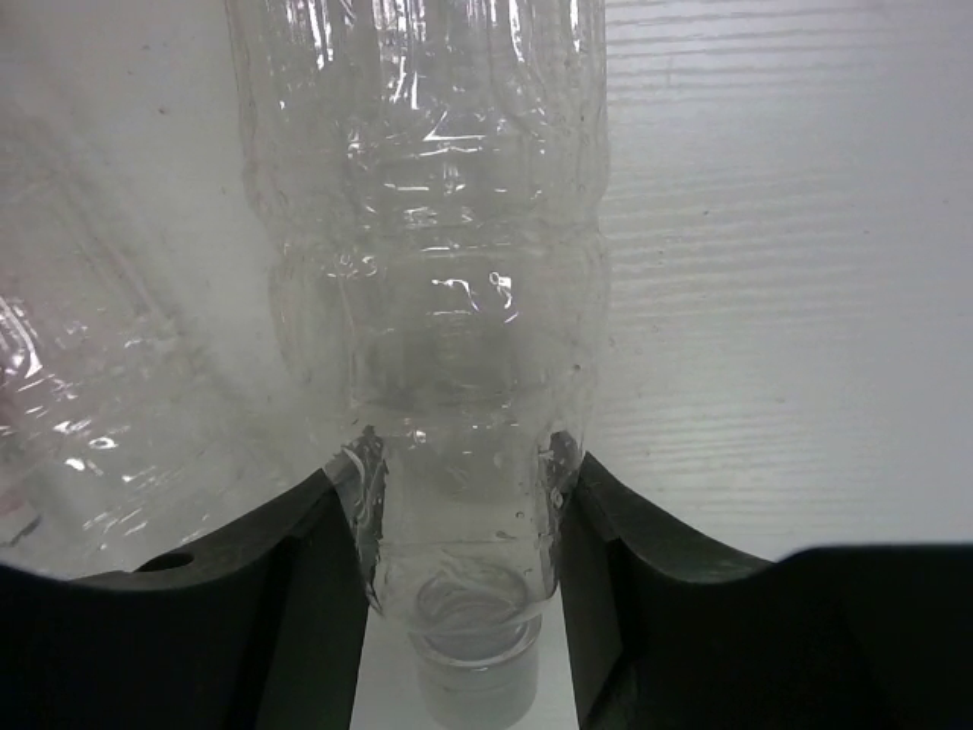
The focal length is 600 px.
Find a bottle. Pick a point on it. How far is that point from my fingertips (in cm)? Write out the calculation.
Where the fingertips would meet: at (468, 447), depth ≈ 14.9 cm
Bottle: at (423, 136), depth ≈ 16.5 cm
Forward = object depth - fingertip depth = 16.5 - 14.9 = 1.6 cm
Right of the fingertips ≈ -1.3 cm
Down from the fingertips ≈ -8.3 cm
Straight-line distance = √(forward² + right² + down²) = √(1.6² + (-1.3)² + (-8.3)²) = 8.6 cm
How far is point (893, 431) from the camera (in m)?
0.185
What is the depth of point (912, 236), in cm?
17.0
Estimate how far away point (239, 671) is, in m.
0.063
